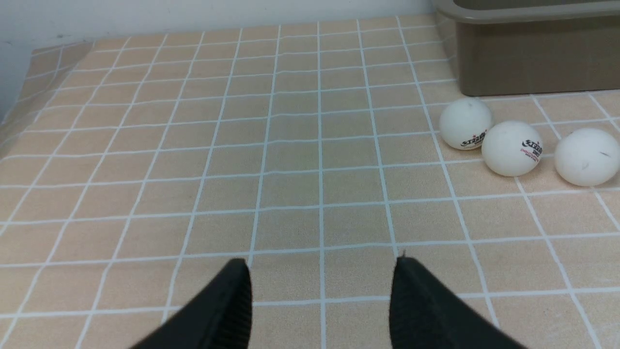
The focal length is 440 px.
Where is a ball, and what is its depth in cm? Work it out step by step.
Position in the image: (586, 155)
Endpoints: (587, 128), (587, 186)
Size in pixels = 186 - 128 = 58 px
Physical size: about 3.9 cm
Depth = focal length * physical size / size in pixels = 440 * 3.9 / 58 = 29.6 cm
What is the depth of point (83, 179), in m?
0.366
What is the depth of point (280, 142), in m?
0.379
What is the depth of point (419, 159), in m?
0.348
